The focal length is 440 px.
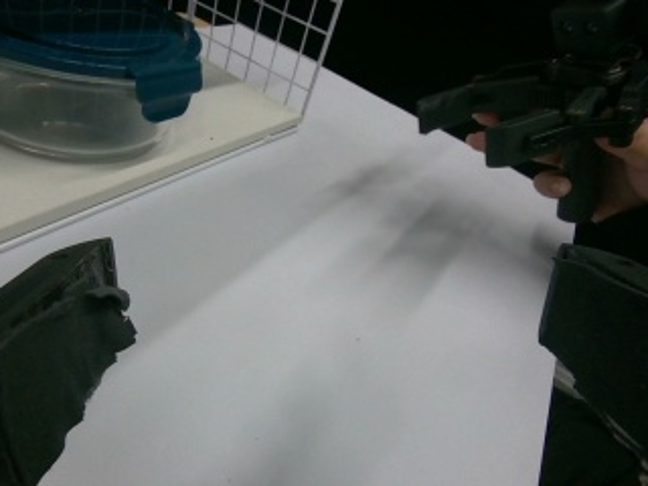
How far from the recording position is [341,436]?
0.653 ft

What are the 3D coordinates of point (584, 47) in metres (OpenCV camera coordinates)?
(0.160, -0.121, 0.284)

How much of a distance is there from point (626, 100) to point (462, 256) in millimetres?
144

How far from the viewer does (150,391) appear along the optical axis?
182 mm

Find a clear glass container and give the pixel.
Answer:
[51, 100]

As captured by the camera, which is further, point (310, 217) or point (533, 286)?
point (533, 286)

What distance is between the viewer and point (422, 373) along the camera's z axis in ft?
0.806

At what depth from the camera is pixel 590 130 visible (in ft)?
0.868

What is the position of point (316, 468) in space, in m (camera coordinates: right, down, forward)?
(-0.003, 0.095, 0.184)

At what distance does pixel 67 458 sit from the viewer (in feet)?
0.498

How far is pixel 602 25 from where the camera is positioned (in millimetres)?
263

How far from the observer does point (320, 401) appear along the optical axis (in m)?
0.208

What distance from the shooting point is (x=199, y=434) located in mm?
176

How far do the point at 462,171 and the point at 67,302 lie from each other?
1.549 ft

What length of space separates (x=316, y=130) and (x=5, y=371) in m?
0.407

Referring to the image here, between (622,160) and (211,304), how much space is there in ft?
0.947

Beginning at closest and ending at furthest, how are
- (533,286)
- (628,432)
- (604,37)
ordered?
(628,432), (604,37), (533,286)

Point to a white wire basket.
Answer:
[266,51]

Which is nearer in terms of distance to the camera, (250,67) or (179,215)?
(179,215)

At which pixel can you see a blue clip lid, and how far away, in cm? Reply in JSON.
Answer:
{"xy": [112, 47], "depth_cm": 23.9}
